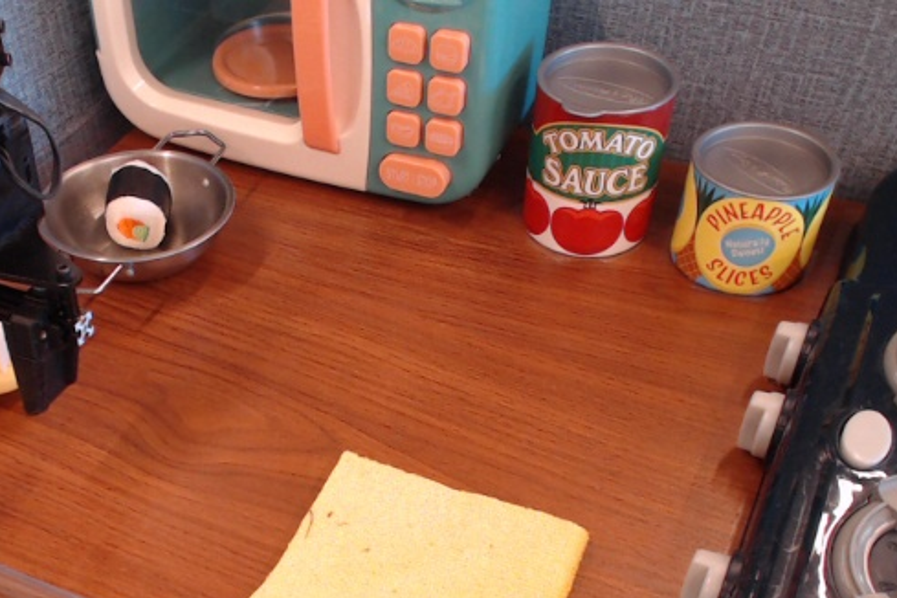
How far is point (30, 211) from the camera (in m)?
0.421
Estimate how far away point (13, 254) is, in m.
0.407
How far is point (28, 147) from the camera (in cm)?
40.9
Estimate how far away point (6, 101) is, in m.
0.401
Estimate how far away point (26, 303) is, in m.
0.408
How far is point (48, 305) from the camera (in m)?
0.405
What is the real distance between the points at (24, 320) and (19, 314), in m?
0.004
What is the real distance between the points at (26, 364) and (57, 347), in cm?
1.3
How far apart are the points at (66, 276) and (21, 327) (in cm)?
2.6
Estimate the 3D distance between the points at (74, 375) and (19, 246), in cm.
5.9
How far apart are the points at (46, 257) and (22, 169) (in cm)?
3.5
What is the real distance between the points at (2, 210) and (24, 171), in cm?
1.7
